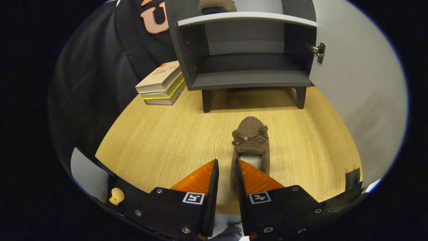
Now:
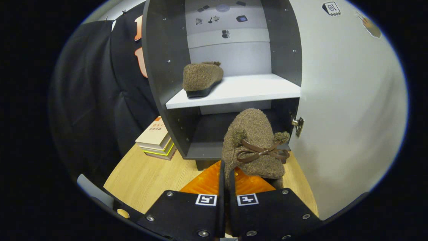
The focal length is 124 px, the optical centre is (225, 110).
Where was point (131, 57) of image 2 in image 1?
[135, 21]
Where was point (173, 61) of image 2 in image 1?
out of view
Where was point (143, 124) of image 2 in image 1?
hidden
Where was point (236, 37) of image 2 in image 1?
out of view
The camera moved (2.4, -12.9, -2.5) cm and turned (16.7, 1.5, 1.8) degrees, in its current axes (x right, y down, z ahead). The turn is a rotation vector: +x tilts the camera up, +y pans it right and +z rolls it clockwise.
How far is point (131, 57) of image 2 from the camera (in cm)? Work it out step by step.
In image 1: (135, 21)
Lens distortion: too large to triangulate
Estimated depth ≈ 63.5 cm
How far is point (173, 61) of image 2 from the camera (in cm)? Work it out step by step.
In image 1: out of view, so can't triangulate
Estimated depth ≈ 30.5 cm
